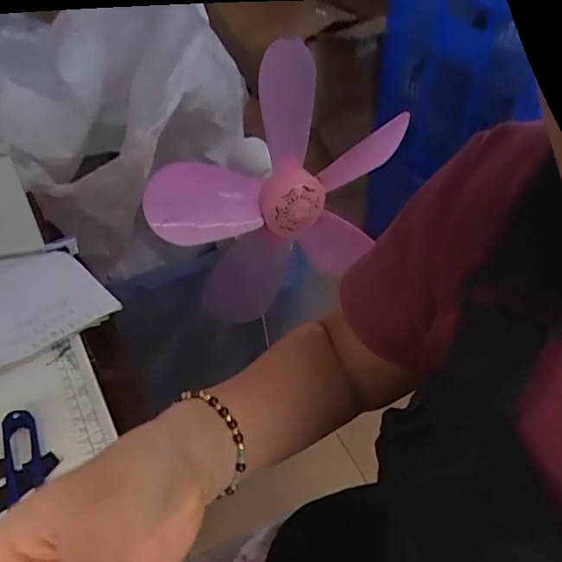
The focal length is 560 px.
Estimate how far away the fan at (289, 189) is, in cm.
58.4
